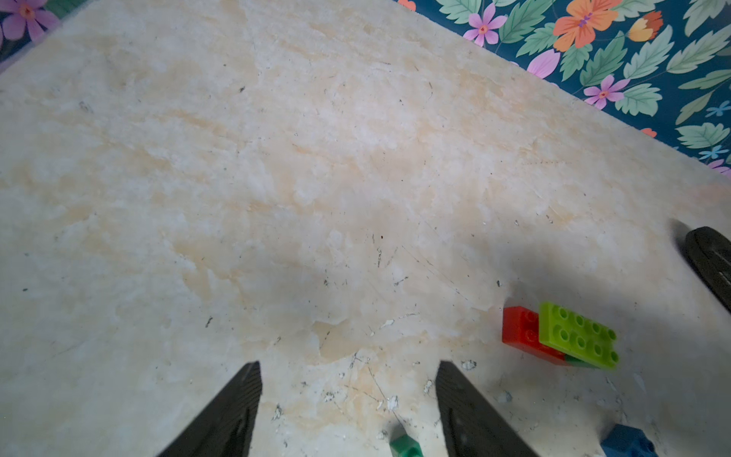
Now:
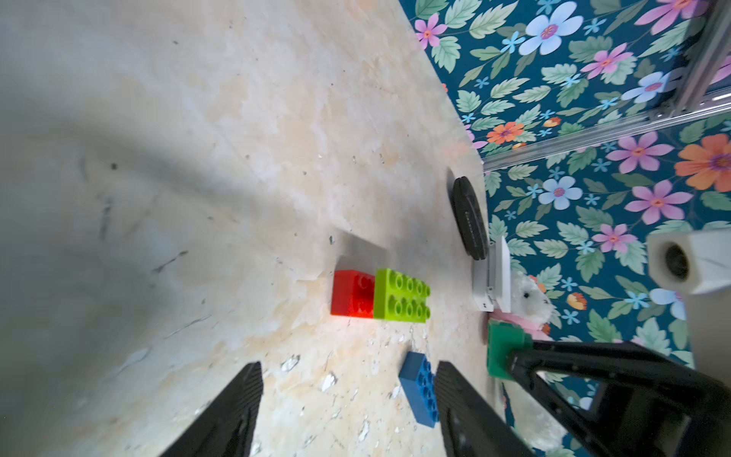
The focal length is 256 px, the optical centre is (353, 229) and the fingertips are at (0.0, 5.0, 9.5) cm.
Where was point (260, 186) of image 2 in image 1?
[443, 244]
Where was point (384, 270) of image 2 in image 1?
[547, 304]
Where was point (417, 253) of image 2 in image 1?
[620, 314]
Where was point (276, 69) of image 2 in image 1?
[450, 176]
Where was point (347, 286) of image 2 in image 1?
[515, 320]
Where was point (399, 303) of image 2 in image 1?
[564, 331]
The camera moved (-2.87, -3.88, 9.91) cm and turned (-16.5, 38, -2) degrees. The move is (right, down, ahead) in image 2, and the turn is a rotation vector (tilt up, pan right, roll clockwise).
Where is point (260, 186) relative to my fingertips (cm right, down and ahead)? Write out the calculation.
Match in image 1: (443, 244)
Lens distortion: small, but non-square pixels can throw off triangulation
Depth by eye: about 15.9 cm
Right of the camera: about -5.8 cm
Down from the camera: about -2.5 cm
From the fingertips = (right, down, depth) - fingertips = (-5.8, -2.5, 15.9) - (0.0, 5.0, 9.5) = (-5.8, -7.5, 6.4) cm
Is that point where the fingertips would close? no
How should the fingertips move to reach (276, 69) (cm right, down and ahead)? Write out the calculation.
Match in image 1: (450, 176)
Lens distortion: small, but non-square pixels can throw off triangulation
Depth by eye: about 18.3 cm
Right of the camera: about -5.5 cm
Down from the camera: about -10.8 cm
From the fingertips = (right, down, depth) - fingertips = (-5.5, -10.8, 18.3) - (0.0, 5.0, 9.5) = (-5.5, -15.8, 8.8) cm
Is that point where the fingertips would close? no
